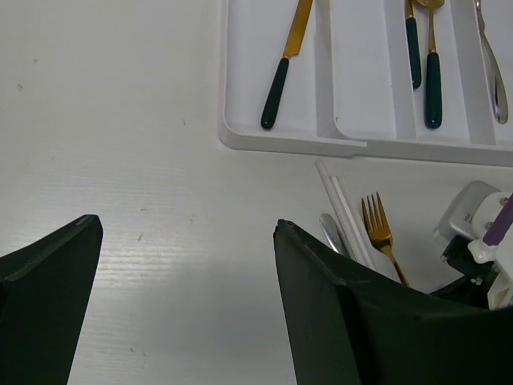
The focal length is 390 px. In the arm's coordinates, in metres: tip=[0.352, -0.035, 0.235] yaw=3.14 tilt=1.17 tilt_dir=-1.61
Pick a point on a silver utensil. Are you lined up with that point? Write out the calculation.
Silver utensil: pixel (328, 224)
Spot straight below the gripper: (175, 267)
Gap right in the picture ≈ 0.146 m
Gap up in the picture ≈ 0.042 m
Picture right, in the arm's axes = (cos(yaw), sin(yaw)) = (cos(3.14), sin(3.14)) = (-1.000, 0.002)
Picture up, in the arm's axes = (-sin(yaw), cos(yaw)) = (-0.002, -1.000)
Move = gap right × picture right + gap up × picture up = 0.146 × (-1.000, 0.002) + 0.042 × (-0.002, -1.000) = (-0.146, -0.042) m
Target = tip + move = (0.352, -0.035) + (-0.146, -0.042) = (0.206, -0.077) m
Length of the move = √((-0.146)² + (-0.042)²) = 0.152 m
Lined up (within 0.02 m)? 0.152 ≥ 0.02, so no
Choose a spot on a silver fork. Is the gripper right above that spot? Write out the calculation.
Silver fork: pixel (495, 81)
Spot straight below the gripper: (175, 267)
Gap right in the picture ≈ 0.342 m
Gap up in the picture ≈ 0.201 m
Picture right, in the arm's axes = (cos(yaw), sin(yaw)) = (cos(3.14), sin(3.14)) = (-1.000, 0.002)
Picture up, in the arm's axes = (-sin(yaw), cos(yaw)) = (-0.002, -1.000)
Move = gap right × picture right + gap up × picture up = 0.342 × (-1.000, 0.002) + 0.201 × (-0.002, -1.000) = (-0.342, -0.200) m
Target = tip + move = (0.352, -0.035) + (-0.342, -0.200) = (0.010, -0.235) m
Length of the move = √((-0.342)² + (-0.200)²) = 0.396 m
Lined up (within 0.02 m)? 0.396 ≥ 0.02, so no
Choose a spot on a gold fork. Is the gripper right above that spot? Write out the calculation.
Gold fork: pixel (375, 219)
Spot straight below the gripper: (175, 267)
Gap right in the picture ≈ 0.193 m
Gap up in the picture ≈ 0.048 m
Picture right, in the arm's axes = (cos(yaw), sin(yaw)) = (cos(3.14), sin(3.14)) = (-1.000, 0.002)
Picture up, in the arm's axes = (-sin(yaw), cos(yaw)) = (-0.002, -1.000)
Move = gap right × picture right + gap up × picture up = 0.193 × (-1.000, 0.002) + 0.048 × (-0.002, -1.000) = (-0.193, -0.048) m
Target = tip + move = (0.352, -0.035) + (-0.193, -0.048) = (0.159, -0.083) m
Length of the move = √((-0.193)² + (-0.048)²) = 0.199 m
Lined up (within 0.02 m)? 0.199 ≥ 0.02, so no
